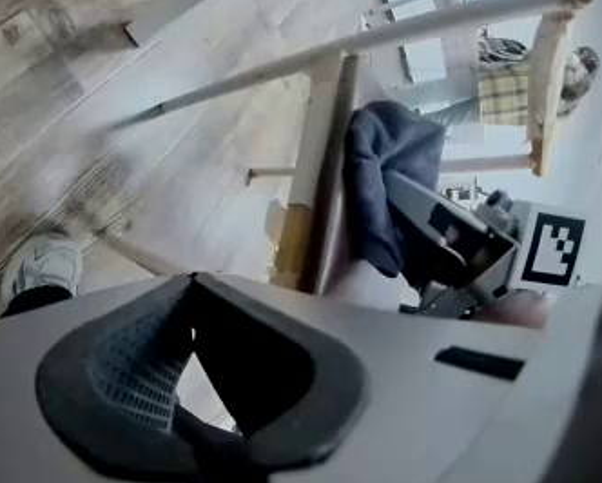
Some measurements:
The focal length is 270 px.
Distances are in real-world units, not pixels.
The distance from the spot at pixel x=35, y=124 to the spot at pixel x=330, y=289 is 0.470 meters.
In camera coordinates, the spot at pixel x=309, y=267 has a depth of 0.227 meters.
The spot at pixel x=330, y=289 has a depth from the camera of 0.237 meters.
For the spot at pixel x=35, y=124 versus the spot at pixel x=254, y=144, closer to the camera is the spot at pixel x=35, y=124.
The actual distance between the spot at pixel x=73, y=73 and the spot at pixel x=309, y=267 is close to 0.480 meters.
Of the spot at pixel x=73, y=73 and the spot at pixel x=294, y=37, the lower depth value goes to the spot at pixel x=73, y=73.
